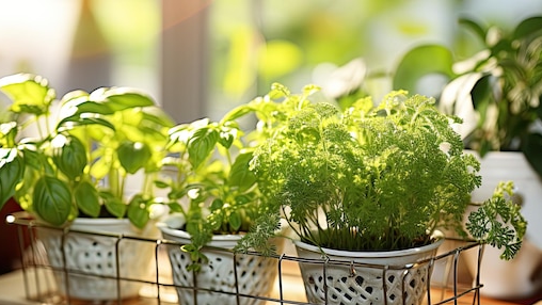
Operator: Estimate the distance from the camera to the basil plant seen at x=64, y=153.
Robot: 118 cm
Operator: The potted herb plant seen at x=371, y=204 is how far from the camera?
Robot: 108 cm
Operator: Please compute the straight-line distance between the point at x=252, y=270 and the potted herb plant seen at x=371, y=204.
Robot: 14 cm
